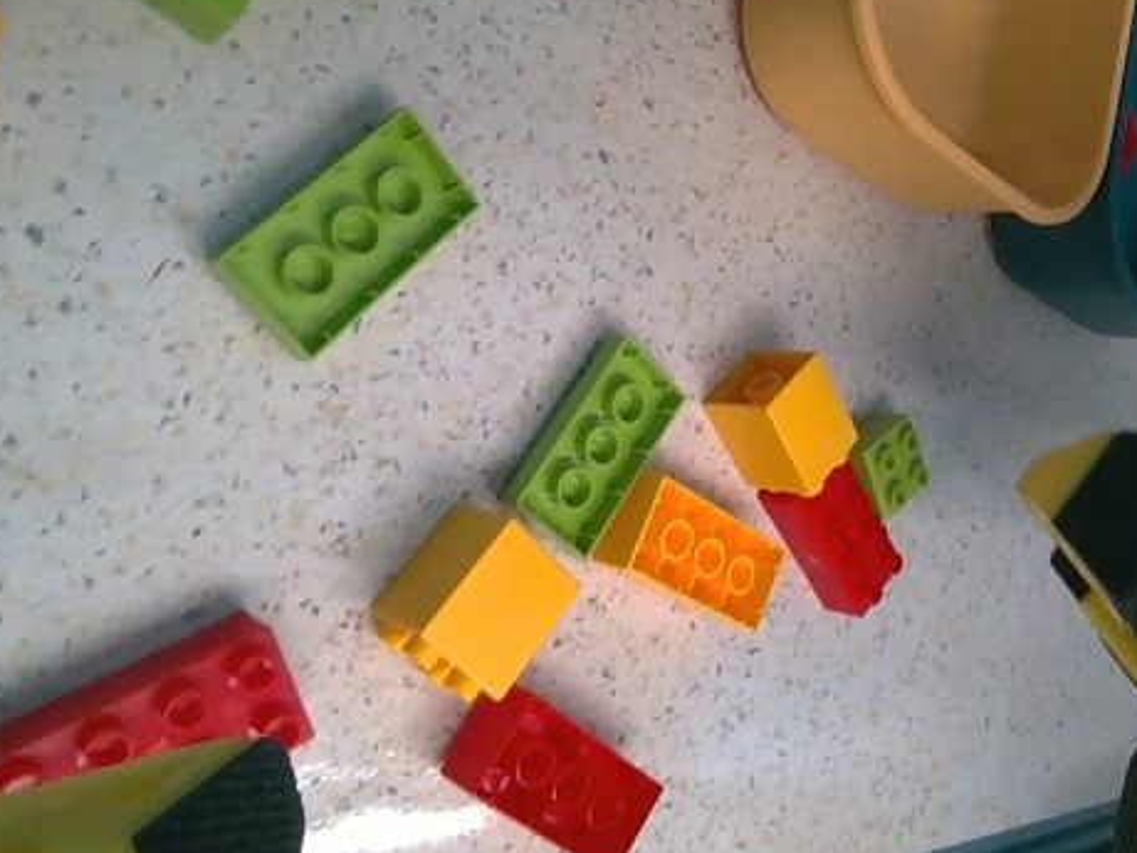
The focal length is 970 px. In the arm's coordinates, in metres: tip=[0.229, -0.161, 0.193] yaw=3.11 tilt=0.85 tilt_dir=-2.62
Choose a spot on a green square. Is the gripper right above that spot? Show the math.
Green square: pixel (577, 475)
Going straight down, the gripper lands at: (177, 546)
Gap right in the picture ≈ 0.109 m
Gap up in the picture ≈ 0.009 m
Picture right, in the arm's axes = (cos(yaw), sin(yaw)) = (cos(3.11), sin(3.11)) = (-1.000, 0.032)
Picture up, in the arm's axes = (-sin(yaw), cos(yaw)) = (-0.032, -1.000)
Move = gap right * picture right + gap up * picture up = 0.109 * (-1.000, 0.032) + 0.009 * (-0.032, -1.000) = (-0.109, -0.006) m
Target = tip + move = (0.229, -0.161) + (-0.109, -0.006) = (0.120, -0.167) m
Length of the move = sqrt((-0.109)^2 + (-0.006)^2) = 0.109 m
Lined up (within 0.02 m)? 0.109 >= 0.02, so no
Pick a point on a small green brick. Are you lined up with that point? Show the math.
Small green brick: pixel (379, 211)
Going straight down, the gripper lands at: (177, 546)
Gap right in the picture ≈ 0.047 m
Gap up in the picture ≈ 0.083 m
Picture right, in the arm's axes = (cos(yaw), sin(yaw)) = (cos(3.11), sin(3.11)) = (-1.000, 0.032)
Picture up, in the arm's axes = (-sin(yaw), cos(yaw)) = (-0.032, -1.000)
Move = gap right * picture right + gap up * picture up = 0.047 * (-1.000, 0.032) + 0.083 * (-0.032, -1.000) = (-0.050, -0.081) m
Target = tip + move = (0.229, -0.161) + (-0.050, -0.081) = (0.179, -0.242) m
Length of the move = sqrt((-0.050)^2 + (-0.081)^2) = 0.095 m
Lined up (within 0.02 m)? 0.095 >= 0.02, so no
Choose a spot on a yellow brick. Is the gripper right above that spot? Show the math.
Yellow brick: pixel (473, 606)
Going straight down, the gripper lands at: (177, 546)
Gap right in the picture ≈ 0.061 m
Gap up in the picture ≈ -0.019 m
Picture right, in the arm's axes = (cos(yaw), sin(yaw)) = (cos(3.11), sin(3.11)) = (-1.000, 0.032)
Picture up, in the arm's axes = (-sin(yaw), cos(yaw)) = (-0.032, -1.000)
Move = gap right * picture right + gap up * picture up = 0.061 * (-1.000, 0.032) + (-0.019) * (-0.032, -1.000) = (-0.060, 0.021) m
Target = tip + move = (0.229, -0.161) + (-0.060, 0.021) = (0.169, -0.140) m
Length of the move = sqrt((-0.060)^2 + 0.021^2) = 0.064 m
Lined up (within 0.02 m)? 0.064 >= 0.02, so no
